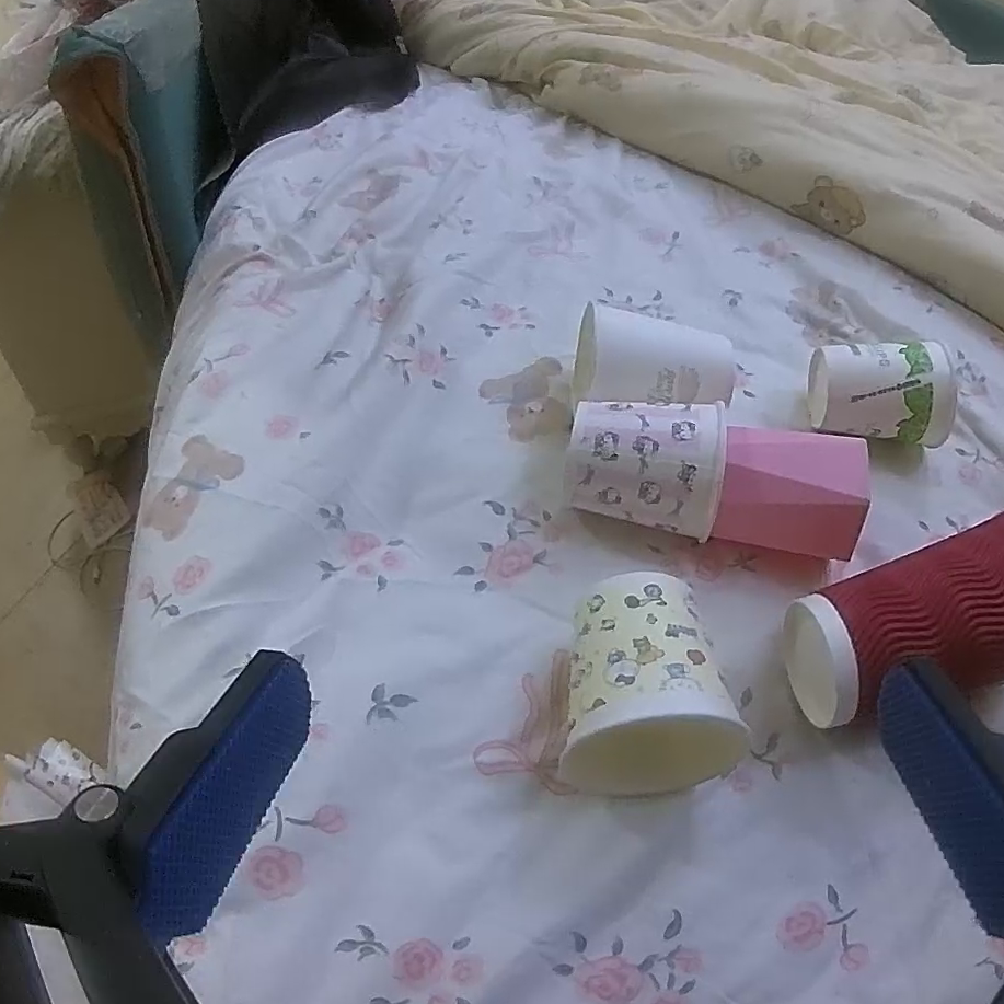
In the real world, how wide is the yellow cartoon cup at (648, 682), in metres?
Maybe 0.057 metres.
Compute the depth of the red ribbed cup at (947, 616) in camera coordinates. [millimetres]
Depth: 250 millimetres.
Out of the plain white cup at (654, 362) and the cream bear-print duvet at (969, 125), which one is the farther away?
The cream bear-print duvet.
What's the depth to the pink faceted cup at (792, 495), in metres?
Close to 0.309 metres.
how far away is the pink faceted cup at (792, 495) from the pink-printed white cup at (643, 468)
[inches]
Around 2.8 inches, point to point.
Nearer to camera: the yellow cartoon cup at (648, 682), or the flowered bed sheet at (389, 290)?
Closer: the yellow cartoon cup
